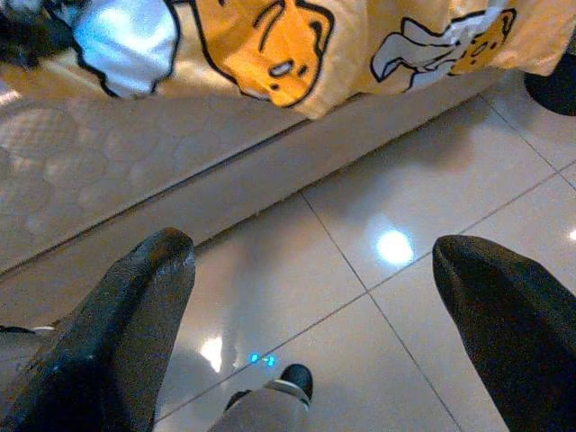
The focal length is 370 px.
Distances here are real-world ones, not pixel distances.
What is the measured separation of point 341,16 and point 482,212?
1.968ft

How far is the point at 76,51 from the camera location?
0.935ft

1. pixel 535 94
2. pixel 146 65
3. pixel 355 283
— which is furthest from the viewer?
pixel 535 94

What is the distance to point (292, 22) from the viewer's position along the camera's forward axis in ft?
1.084

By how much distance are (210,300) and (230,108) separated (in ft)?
1.309

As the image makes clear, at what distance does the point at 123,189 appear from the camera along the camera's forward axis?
461 mm

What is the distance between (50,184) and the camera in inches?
15.33

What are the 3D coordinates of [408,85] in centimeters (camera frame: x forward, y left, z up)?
(55.1, -18.1, 19.3)

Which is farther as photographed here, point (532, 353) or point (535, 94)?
point (535, 94)

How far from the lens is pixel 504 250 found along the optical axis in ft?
0.270

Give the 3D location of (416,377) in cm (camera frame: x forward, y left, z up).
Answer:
(65.3, -22.8, -29.2)

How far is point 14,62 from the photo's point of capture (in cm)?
26.6

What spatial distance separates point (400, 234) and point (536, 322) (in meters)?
0.710

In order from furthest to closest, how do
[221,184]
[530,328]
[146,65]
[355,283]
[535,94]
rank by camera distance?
[535,94], [355,283], [221,184], [146,65], [530,328]

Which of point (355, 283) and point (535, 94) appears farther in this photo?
point (535, 94)

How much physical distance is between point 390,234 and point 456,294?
67.7cm

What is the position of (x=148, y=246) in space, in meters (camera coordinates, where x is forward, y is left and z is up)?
(0.086, 0.033, -0.008)

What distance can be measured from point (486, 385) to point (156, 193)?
0.490 meters

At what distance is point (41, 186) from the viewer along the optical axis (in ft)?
1.269

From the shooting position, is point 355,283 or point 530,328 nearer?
point 530,328

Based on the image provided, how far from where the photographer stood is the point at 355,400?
639 mm

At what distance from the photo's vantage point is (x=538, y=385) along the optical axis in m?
0.065

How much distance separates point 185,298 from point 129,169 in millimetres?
379
